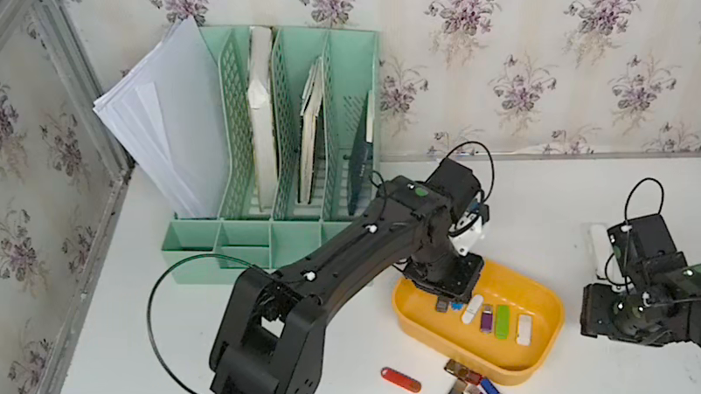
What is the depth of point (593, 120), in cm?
122.6
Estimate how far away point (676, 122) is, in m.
1.23
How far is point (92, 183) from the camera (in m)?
1.17
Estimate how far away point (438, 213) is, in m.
0.73
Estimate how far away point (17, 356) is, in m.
0.94
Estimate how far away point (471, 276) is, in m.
0.85
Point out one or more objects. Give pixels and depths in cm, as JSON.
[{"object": "brown usb drive", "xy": [458, 369], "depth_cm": 94.5}, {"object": "beige notebook in organizer", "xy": [312, 94], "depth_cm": 102.7}, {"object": "white book in organizer", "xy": [266, 163], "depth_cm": 104.4}, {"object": "white paper stack", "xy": [166, 109], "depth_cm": 96.5}]
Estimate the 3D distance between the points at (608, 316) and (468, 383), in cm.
24.1
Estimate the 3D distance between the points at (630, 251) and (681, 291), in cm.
10.9
